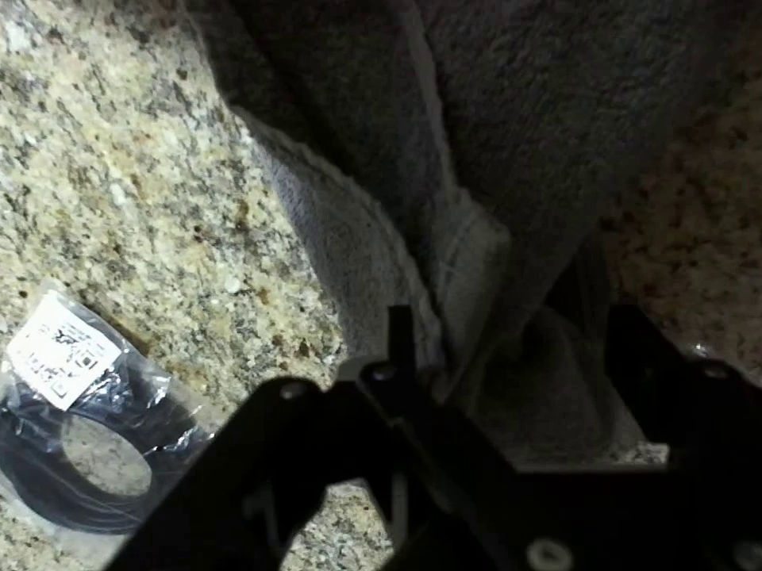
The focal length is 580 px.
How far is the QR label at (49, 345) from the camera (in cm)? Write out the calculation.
Real size ≈ 5.3 cm
Edge pixels: (24, 323), (92, 382)
Size in pixels = √((92 - 24)² + (382 - 323)²) = 90 px
Distance from the camera = focal length · real size / size in pixels = 580 · 5.3 / 90 = 34.2 cm
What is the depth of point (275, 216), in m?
0.305
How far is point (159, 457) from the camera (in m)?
0.352
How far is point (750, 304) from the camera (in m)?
0.283
